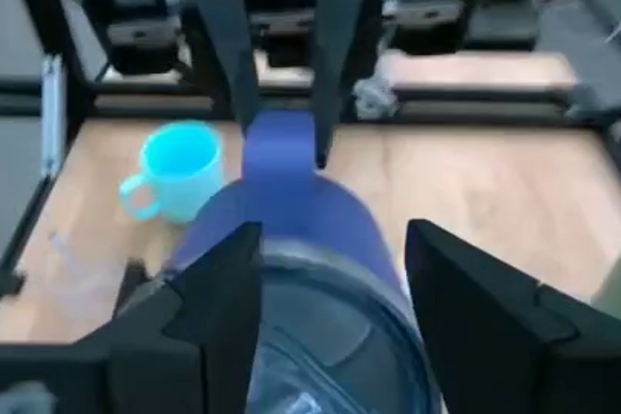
Input: If a pan meant to centre the cyan handled mug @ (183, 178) went the right way but far too far, which edge of the view would the cyan handled mug drift toward, right or left?
Output: right
Input: Which of the gripper's sides, right or left, faces away from the cyan handled mug from the wrist camera's view?
Output: right
